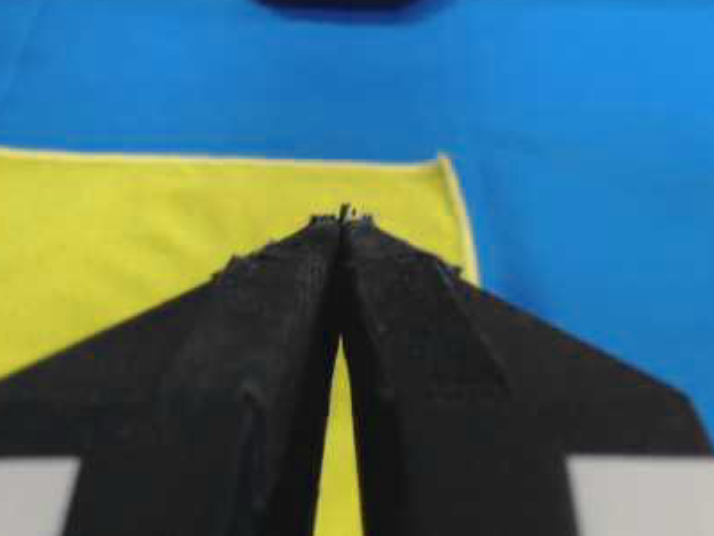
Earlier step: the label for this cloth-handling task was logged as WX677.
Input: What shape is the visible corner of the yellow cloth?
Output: Roughly a right angle
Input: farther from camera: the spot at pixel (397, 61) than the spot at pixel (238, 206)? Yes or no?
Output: Yes.
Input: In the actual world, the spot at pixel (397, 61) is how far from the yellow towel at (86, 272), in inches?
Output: 8.7 in.
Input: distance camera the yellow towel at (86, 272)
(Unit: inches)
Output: 20.4 in.
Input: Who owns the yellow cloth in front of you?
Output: I can't tell from the photo who owns the yellow cloth.
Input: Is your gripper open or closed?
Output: Your gripper is closed, with its fingertips together.
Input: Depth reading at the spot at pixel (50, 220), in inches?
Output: 21.3 in.
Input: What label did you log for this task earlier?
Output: WX677
